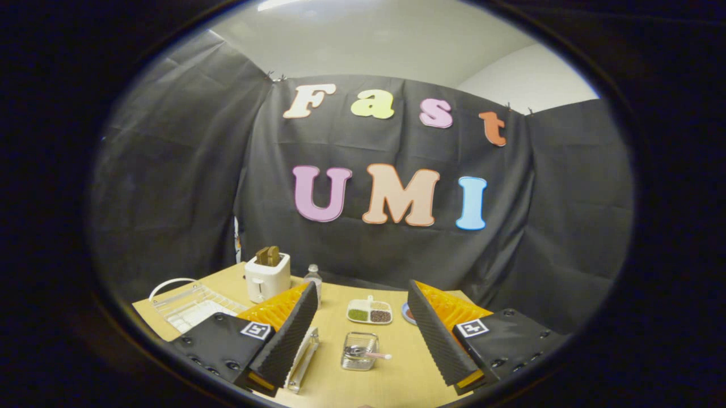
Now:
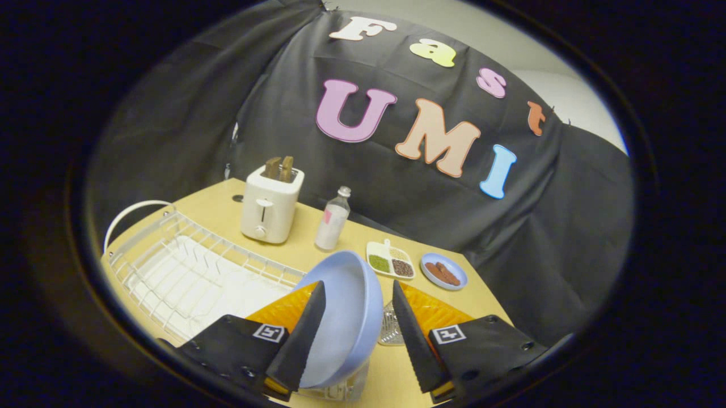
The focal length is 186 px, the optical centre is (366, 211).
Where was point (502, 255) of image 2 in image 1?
[509, 278]
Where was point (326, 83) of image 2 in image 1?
[294, 170]
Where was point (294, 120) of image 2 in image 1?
[278, 209]
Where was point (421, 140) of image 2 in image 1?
[383, 204]
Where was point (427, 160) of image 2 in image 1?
[395, 219]
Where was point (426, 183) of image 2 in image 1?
[403, 238]
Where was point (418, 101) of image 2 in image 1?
[370, 168]
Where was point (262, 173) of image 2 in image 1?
[255, 261]
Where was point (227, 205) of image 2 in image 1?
[238, 282]
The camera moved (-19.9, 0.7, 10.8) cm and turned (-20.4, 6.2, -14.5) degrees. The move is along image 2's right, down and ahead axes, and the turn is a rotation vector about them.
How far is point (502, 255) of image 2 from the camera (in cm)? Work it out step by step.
Same point in image 1: (509, 278)
Lens distortion: too large to triangulate
Estimated depth ≈ 90.0 cm
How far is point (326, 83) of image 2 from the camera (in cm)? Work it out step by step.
Same point in image 1: (294, 170)
Lens distortion: too large to triangulate
Estimated depth ≈ 64.0 cm
